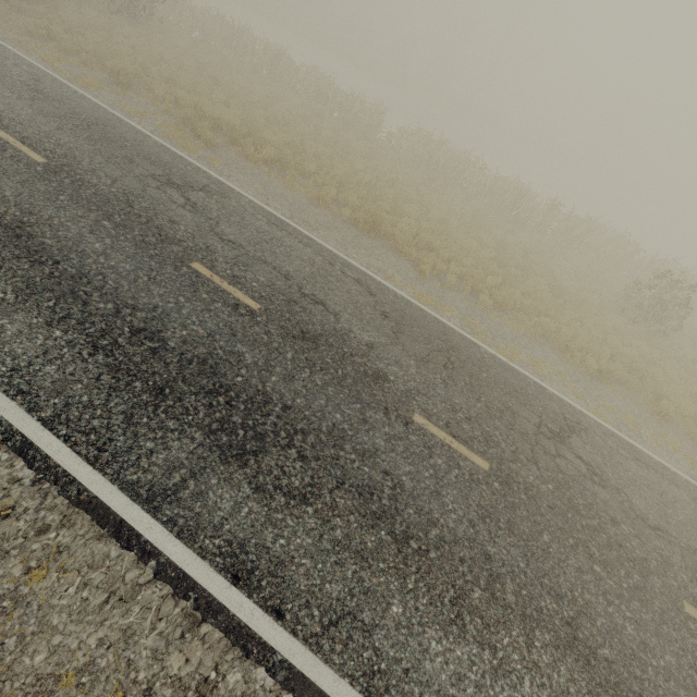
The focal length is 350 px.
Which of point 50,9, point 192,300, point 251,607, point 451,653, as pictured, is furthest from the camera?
point 50,9

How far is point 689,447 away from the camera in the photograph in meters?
9.30

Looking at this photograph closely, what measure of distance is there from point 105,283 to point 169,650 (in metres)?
5.16

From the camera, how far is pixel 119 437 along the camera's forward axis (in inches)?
168

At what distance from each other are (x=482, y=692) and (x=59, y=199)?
10080 mm

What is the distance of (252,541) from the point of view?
4.02 metres

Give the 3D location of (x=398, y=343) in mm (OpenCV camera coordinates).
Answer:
(1055, -104, 7422)

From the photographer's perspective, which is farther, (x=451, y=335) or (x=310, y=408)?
(x=451, y=335)

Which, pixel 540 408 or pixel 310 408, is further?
pixel 540 408

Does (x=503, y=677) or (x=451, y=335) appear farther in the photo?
(x=451, y=335)

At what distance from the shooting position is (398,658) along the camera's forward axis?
375 cm

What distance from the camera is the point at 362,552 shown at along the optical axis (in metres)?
4.32

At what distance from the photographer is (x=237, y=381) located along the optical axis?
17.5 feet

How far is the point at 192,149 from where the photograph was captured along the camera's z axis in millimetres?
10664

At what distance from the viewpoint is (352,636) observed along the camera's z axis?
3.75 meters

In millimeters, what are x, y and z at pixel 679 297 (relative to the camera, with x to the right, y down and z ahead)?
(12485, -1913, 13164)

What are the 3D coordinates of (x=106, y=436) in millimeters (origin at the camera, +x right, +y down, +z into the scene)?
(-2947, 1066, 4238)

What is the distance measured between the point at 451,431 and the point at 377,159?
50.4 feet

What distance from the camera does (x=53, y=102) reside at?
934 centimetres

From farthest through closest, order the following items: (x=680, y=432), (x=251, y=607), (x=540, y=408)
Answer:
(x=680, y=432)
(x=540, y=408)
(x=251, y=607)

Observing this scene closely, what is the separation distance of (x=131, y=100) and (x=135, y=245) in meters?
9.02
